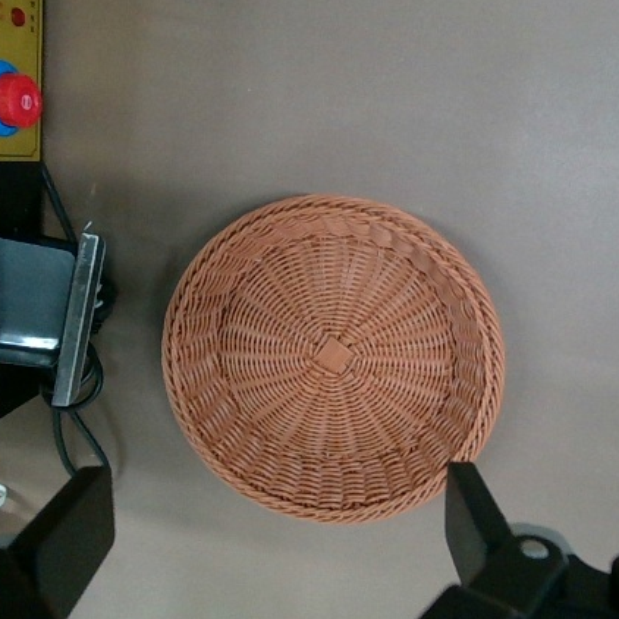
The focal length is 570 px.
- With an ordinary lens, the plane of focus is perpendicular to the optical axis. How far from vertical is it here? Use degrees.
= 72
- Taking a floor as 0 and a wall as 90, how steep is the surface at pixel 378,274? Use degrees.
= 2
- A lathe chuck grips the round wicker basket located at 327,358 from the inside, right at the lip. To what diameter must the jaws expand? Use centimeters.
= 27.2
